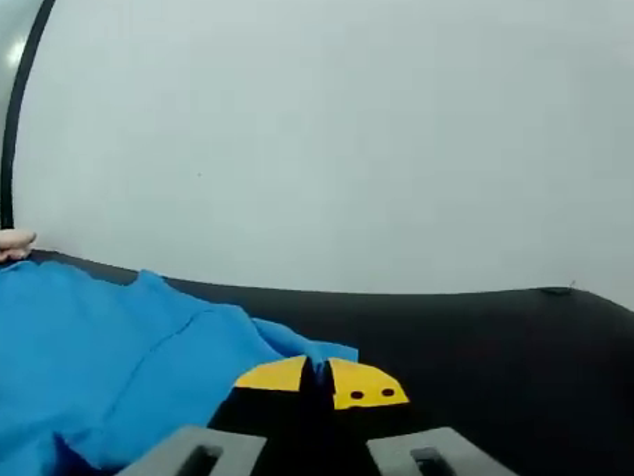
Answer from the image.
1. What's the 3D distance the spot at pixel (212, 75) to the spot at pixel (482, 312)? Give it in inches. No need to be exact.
About 18 inches apart.
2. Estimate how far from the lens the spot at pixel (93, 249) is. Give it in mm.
Approximately 462 millimetres.
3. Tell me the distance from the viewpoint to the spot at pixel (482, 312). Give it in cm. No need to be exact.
26 centimetres from the camera.
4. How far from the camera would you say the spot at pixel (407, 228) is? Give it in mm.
Roughly 340 millimetres from the viewpoint.
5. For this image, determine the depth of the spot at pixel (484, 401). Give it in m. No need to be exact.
It's about 0.13 metres away.
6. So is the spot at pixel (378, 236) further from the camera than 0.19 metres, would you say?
Yes
